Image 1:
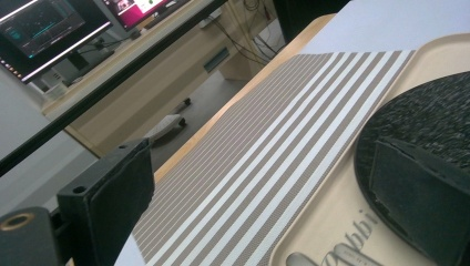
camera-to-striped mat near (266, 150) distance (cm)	34.3
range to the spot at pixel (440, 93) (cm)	24.0
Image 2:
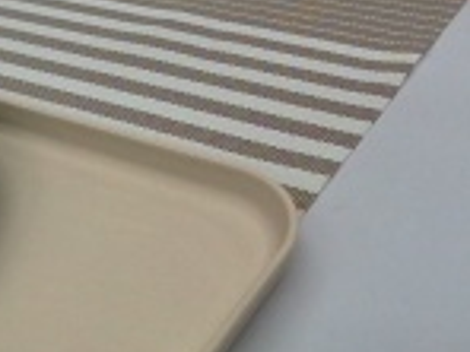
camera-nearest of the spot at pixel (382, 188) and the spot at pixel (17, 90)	spot at pixel (382, 188)
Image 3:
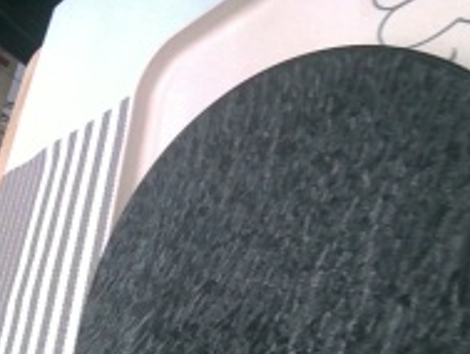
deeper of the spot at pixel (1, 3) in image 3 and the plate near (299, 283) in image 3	spot at pixel (1, 3) in image 3
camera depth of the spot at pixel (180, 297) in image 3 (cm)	22.4
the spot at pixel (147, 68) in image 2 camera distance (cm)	33.3
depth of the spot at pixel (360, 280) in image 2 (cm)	21.0
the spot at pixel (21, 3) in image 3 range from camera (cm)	134.5
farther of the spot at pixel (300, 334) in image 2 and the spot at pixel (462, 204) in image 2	spot at pixel (462, 204) in image 2
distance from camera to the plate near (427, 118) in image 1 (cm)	23.0
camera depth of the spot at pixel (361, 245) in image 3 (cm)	18.0
